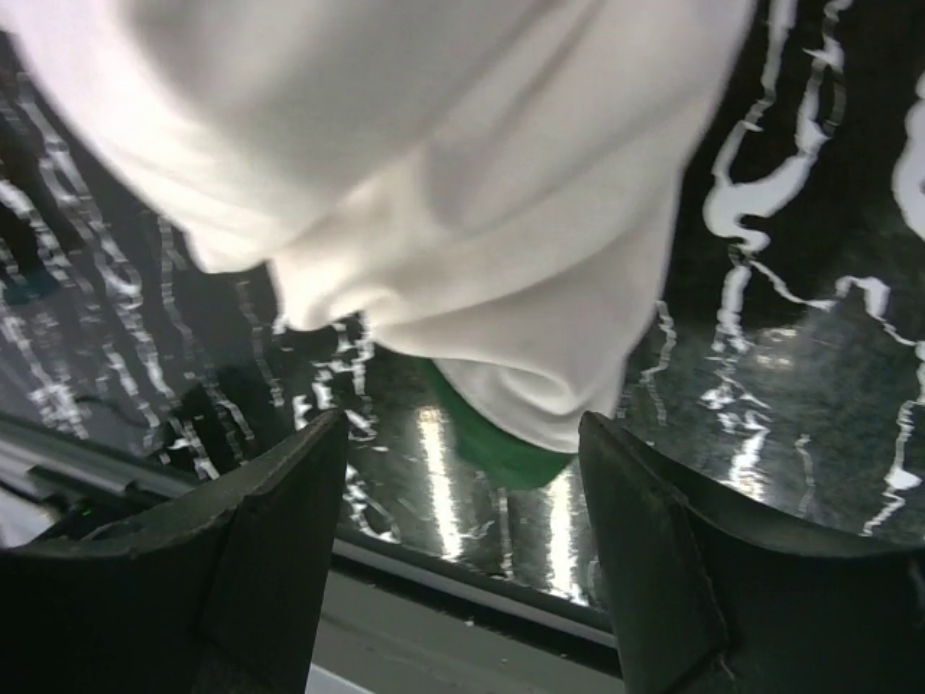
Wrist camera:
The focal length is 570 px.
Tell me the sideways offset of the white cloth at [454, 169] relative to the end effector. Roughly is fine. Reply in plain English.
Estimate: 1 millimetre left.
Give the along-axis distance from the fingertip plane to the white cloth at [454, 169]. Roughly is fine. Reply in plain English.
23 millimetres more.
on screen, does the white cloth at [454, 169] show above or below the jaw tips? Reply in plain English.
In the image, the white cloth at [454, 169] is above the jaw tips.
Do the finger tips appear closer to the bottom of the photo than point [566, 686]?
No.
